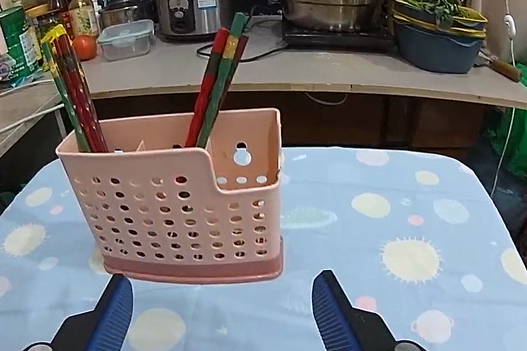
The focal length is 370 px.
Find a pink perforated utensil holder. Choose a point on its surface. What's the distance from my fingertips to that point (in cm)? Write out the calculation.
Where the fingertips would meet: at (225, 290), depth ≈ 12.9 cm
Pink perforated utensil holder: at (176, 201), depth ≈ 29.5 cm
Forward = object depth - fingertip depth = 29.5 - 12.9 = 16.6 cm
Right of the fingertips ≈ -3.8 cm
Down from the fingertips ≈ -2.7 cm
Total distance = √(forward² + right² + down²) = √(16.6² + (-3.8)² + (-2.7)²) = 17.2 cm
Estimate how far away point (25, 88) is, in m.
0.738
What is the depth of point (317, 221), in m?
0.400
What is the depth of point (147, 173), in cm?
28.1
